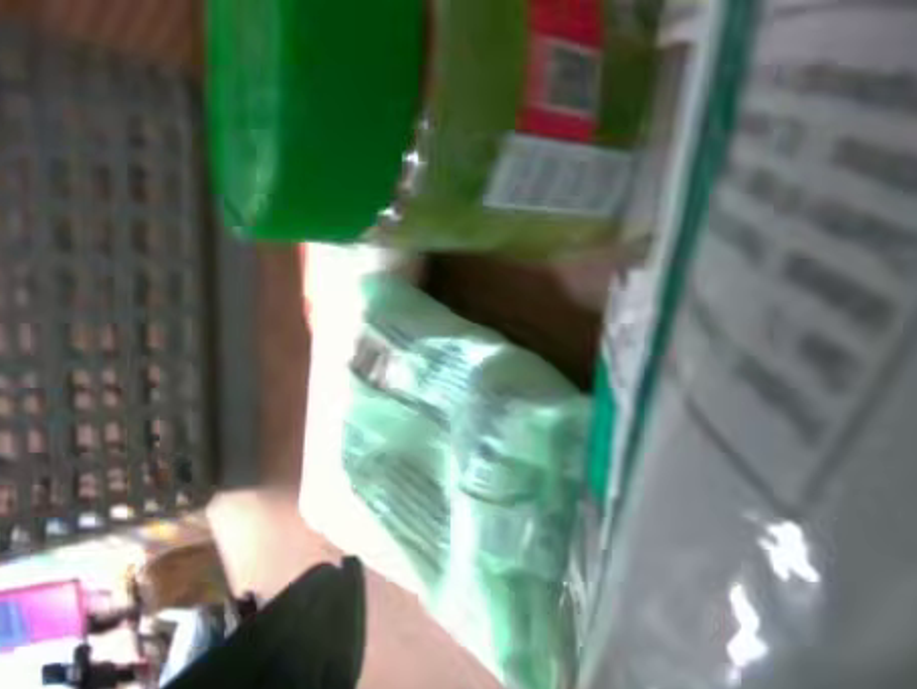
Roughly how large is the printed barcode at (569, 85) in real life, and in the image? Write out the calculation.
Actual size ≈ 1.1 cm
Edges: (567, 112), (572, 46)
Apparent size = sqrt((572 - 567)^2 + (112 - 46)^2) = 66 px
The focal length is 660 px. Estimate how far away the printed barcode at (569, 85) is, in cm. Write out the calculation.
Distance = focal length * actual size / apparent size = 660 * 1.1 / 66 = 11.0 cm
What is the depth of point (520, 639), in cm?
14.0
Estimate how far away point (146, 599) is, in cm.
232.6
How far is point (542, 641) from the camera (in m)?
0.14
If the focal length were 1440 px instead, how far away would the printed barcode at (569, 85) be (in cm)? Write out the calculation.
Distance = focal length * actual size / apparent size = 1440 * 1.1 / 66 = 24.0 cm
